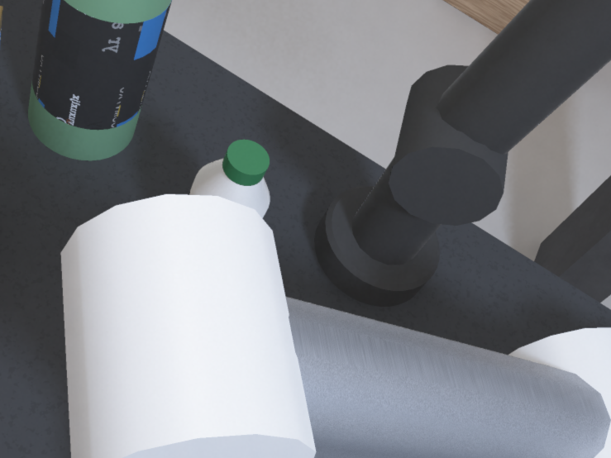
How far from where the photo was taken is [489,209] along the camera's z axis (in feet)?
2.009

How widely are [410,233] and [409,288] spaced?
5.7 centimetres

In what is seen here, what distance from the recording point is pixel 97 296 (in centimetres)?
32.9

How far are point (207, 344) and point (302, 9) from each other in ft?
6.788

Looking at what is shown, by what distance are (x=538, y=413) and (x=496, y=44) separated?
23.7cm

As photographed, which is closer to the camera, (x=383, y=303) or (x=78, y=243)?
(x=78, y=243)

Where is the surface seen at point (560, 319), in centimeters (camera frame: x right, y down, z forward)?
(23.1, 8.2, 78.7)

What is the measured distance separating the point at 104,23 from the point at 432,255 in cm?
32.4

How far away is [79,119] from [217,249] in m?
0.369

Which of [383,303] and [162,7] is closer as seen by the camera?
[162,7]

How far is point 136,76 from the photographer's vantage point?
646mm

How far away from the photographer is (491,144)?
58.4 centimetres

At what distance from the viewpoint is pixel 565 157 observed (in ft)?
7.597

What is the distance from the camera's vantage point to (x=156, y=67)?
790mm

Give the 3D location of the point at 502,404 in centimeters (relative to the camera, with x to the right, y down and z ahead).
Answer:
(9.7, 8.7, 43.0)

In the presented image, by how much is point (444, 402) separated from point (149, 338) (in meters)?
0.157

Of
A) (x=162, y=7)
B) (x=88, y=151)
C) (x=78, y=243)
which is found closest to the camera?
(x=78, y=243)

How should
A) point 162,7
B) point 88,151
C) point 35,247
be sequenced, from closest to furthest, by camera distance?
point 162,7 → point 35,247 → point 88,151

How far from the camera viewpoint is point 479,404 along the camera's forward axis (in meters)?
0.419

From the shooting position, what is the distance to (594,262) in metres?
1.736

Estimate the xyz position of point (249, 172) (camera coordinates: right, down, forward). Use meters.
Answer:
(-0.038, -0.038, 0.582)

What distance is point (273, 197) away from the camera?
0.752 m
